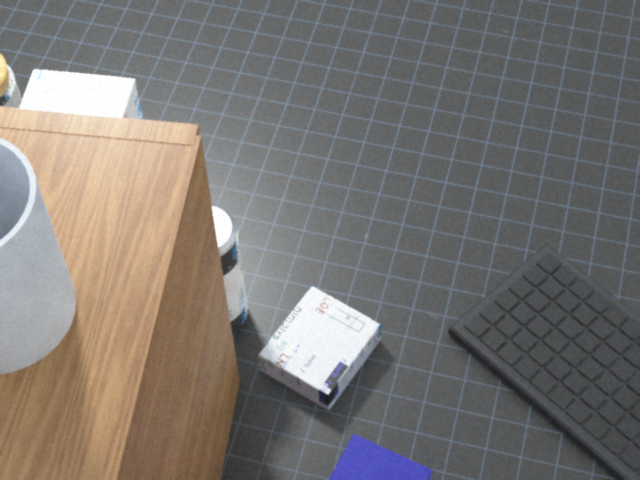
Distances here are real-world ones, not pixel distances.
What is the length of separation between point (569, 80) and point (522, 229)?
0.197m

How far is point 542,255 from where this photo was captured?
42.68 inches

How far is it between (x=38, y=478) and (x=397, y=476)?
346 mm

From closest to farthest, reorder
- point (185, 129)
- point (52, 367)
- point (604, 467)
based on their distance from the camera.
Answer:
point (52, 367), point (185, 129), point (604, 467)

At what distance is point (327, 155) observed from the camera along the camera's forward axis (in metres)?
1.173

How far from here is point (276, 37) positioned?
1.265m

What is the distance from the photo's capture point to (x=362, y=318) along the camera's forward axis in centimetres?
103.3

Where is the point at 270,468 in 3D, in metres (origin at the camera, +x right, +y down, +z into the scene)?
(-0.041, 0.189, 0.986)

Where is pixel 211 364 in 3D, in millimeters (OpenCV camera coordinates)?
(-80, 92, 882)

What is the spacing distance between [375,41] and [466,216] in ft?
0.795

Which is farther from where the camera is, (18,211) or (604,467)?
(604,467)

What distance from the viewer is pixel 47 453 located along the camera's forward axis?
636 mm

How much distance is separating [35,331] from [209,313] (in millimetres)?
218

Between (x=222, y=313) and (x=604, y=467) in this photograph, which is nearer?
(x=222, y=313)

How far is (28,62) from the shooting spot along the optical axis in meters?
1.251

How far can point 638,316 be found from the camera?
1046 millimetres

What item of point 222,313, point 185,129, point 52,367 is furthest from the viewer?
point 222,313

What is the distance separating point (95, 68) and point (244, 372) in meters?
0.397

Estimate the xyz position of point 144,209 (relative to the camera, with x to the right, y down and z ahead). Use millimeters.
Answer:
(-107, -19, 727)

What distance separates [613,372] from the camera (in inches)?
39.82

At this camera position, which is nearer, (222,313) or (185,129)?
(185,129)

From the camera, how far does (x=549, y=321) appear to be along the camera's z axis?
1042 mm

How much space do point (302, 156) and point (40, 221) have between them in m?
0.582
